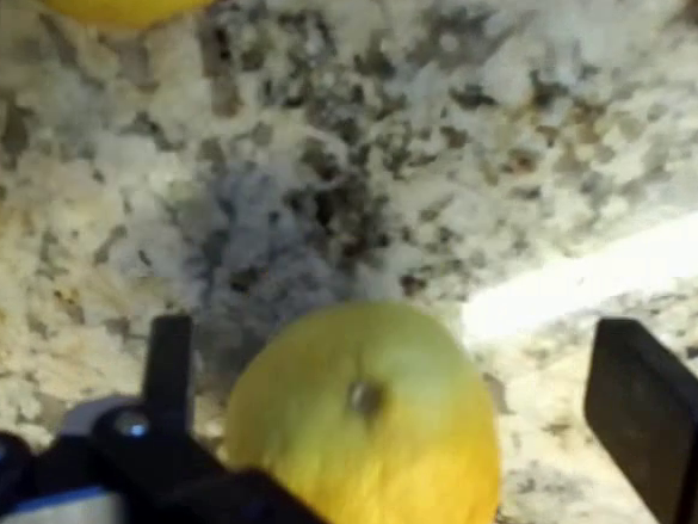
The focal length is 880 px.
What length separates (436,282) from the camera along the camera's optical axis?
203 mm

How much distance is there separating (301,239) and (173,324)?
53 millimetres

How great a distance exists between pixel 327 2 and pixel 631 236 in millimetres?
83

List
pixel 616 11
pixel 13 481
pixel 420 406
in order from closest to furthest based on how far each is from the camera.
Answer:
pixel 13 481
pixel 420 406
pixel 616 11

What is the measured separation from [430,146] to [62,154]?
0.079 m

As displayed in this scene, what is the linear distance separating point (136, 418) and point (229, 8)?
92 millimetres

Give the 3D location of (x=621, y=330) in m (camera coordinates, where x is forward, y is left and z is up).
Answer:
(0.163, -0.048, -0.012)

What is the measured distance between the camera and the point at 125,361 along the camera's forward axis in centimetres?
21.1

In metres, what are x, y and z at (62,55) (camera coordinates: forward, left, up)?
(0.177, 0.059, 0.043)

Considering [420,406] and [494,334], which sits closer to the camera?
[420,406]

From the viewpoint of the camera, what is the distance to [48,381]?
213mm

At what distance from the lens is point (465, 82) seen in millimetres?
183

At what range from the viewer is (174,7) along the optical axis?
13.7 cm

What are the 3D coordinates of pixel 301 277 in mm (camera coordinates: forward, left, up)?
(202, 11, -4)

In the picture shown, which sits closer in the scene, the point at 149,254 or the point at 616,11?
the point at 616,11

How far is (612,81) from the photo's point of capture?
0.184m

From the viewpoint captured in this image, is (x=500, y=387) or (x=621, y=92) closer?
(x=621, y=92)

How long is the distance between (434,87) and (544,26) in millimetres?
23

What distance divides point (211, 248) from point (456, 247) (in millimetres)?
55

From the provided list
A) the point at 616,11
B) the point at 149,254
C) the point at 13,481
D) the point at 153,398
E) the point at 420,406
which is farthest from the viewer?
the point at 149,254

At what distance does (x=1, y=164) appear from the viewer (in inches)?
7.37

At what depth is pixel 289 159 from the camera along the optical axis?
0.620ft

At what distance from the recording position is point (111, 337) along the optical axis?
8.17 inches
